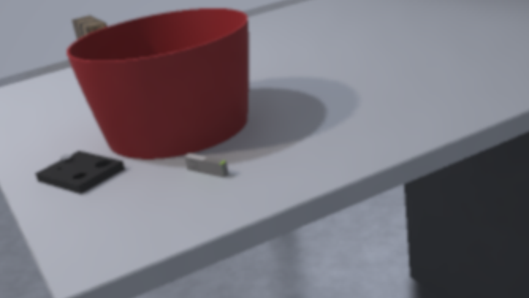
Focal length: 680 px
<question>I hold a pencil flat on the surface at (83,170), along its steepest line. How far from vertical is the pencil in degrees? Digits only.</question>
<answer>87</answer>
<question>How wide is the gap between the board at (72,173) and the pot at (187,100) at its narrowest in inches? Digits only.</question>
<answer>0.9</answer>
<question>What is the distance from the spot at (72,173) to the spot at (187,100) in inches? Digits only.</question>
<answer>7.0</answer>
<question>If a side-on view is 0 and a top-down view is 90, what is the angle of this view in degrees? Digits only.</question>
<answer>24</answer>
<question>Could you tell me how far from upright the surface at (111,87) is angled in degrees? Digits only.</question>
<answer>8</answer>
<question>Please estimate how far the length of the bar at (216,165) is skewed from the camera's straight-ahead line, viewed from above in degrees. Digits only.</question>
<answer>50</answer>
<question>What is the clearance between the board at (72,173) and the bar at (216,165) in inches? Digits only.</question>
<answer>3.6</answer>
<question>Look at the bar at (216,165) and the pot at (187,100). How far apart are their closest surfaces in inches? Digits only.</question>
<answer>1.5</answer>
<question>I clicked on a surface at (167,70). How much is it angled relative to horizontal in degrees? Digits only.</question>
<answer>84</answer>
